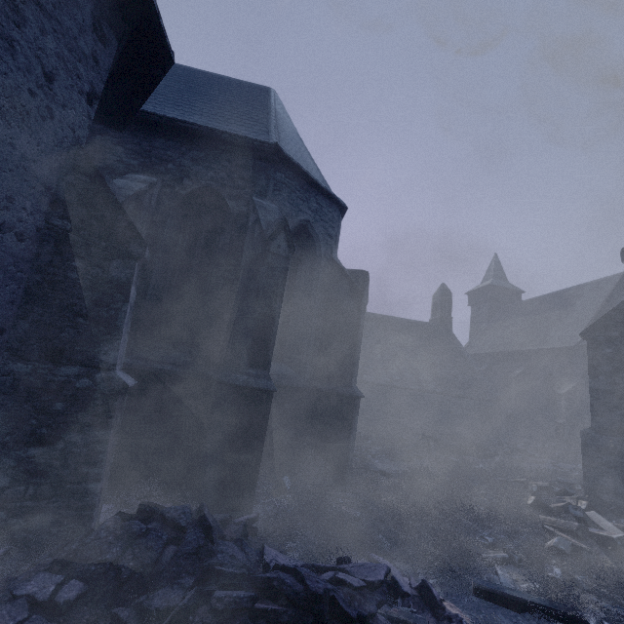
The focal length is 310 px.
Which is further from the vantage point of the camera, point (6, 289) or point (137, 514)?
point (137, 514)

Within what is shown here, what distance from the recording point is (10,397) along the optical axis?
11.6ft

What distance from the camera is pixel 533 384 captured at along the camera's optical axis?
24000 millimetres

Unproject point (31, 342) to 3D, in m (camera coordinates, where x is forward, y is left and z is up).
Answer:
(3.67, 3.30, -0.36)

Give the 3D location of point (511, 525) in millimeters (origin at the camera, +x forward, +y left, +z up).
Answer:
(6137, -3922, -4190)

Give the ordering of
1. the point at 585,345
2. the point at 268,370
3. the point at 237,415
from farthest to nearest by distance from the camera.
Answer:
the point at 585,345, the point at 268,370, the point at 237,415

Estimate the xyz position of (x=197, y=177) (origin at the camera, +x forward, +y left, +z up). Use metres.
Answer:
(6.98, 2.56, 3.00)

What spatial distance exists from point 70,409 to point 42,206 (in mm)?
2466

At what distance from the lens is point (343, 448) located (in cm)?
723

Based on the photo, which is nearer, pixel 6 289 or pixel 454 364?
pixel 6 289

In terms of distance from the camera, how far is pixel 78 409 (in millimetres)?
3797

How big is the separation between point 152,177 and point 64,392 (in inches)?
188

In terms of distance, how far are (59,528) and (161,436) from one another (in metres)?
1.91

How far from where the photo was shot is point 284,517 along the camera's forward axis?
4.66 metres

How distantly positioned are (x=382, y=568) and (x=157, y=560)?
2.54 meters

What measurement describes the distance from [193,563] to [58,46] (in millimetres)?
5953

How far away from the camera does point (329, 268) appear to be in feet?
27.9

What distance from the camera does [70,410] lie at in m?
3.76

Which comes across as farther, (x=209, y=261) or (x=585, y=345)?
(x=585, y=345)

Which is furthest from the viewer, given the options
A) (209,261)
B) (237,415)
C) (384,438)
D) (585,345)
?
(585,345)

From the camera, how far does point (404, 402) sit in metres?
21.0

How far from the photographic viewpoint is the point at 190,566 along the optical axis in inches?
127

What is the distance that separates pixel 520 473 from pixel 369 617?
10706mm
